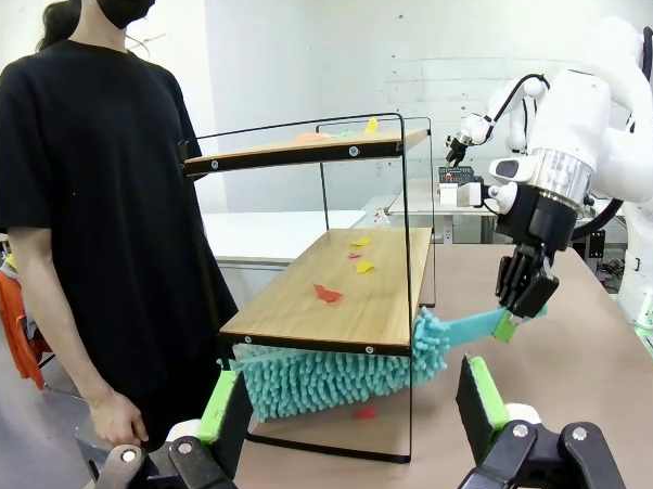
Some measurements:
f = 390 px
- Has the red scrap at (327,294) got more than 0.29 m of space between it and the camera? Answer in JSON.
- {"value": true}
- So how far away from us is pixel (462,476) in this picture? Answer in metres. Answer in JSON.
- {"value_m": 0.353}
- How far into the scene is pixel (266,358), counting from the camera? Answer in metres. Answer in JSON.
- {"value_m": 0.462}
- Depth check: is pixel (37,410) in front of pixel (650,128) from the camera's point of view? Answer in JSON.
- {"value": false}
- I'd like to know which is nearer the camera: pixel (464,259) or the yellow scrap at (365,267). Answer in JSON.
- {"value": "yellow scrap at (365,267)"}
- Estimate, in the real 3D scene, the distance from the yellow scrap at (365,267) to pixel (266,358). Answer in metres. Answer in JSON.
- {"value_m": 0.183}
